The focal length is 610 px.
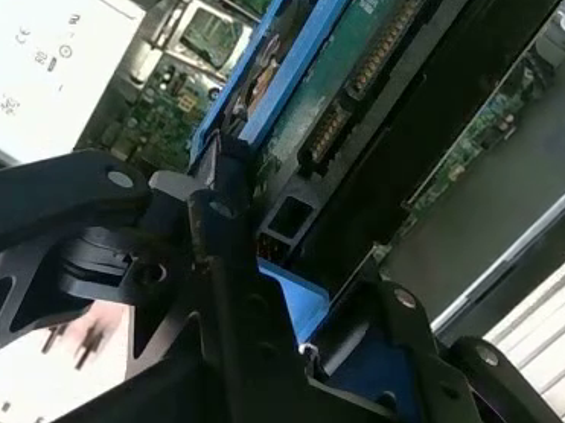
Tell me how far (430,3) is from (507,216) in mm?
288

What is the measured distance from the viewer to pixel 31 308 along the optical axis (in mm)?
101

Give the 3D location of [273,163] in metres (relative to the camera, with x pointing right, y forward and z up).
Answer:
(-0.002, 0.138, 0.011)

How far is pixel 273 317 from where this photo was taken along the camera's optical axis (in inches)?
3.65

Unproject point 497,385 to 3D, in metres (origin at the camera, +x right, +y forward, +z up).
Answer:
(0.041, 0.116, -0.033)

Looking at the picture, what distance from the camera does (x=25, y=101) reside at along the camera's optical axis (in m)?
0.32

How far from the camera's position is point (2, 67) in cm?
30.9

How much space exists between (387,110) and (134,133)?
1.256 ft

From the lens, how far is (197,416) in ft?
0.25

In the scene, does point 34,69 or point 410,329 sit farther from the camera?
point 34,69

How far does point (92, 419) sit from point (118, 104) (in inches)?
16.65

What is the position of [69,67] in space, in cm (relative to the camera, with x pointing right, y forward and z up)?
(-11.1, 30.9, 7.5)

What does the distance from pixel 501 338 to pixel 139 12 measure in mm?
456

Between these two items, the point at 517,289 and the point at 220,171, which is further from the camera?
the point at 517,289

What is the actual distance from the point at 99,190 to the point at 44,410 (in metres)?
0.63

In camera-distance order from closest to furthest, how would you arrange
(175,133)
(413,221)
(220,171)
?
(220,171) → (175,133) → (413,221)

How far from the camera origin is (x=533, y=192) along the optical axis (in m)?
0.37

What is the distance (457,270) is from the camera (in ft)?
1.29

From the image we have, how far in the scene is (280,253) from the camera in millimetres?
133

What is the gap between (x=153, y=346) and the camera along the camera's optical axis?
0.10 meters

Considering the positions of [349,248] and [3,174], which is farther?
[349,248]

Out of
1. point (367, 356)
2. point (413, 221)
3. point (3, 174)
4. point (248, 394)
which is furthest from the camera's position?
point (413, 221)

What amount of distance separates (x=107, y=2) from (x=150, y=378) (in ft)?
0.85
